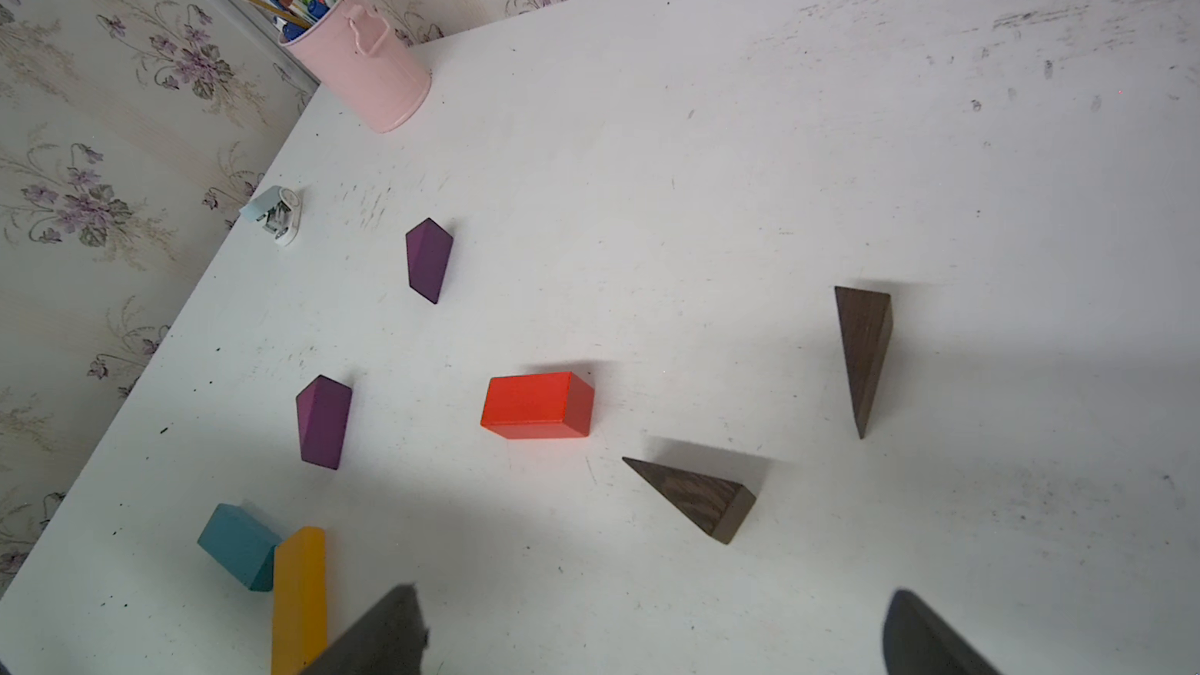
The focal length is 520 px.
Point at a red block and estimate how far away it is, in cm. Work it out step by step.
Pixel: (534, 406)
Endpoints: (484, 406), (592, 404)
Span in pixels = √((592 - 484)² + (406 - 404)²) = 108 px
Actual span ≈ 6.6 cm
Distance from the camera = focal length × actual span / span in pixels = 520 × 6.6 / 108 = 31.8 cm
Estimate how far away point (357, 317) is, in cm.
46.2
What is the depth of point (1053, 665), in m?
0.189
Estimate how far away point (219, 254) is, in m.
0.637
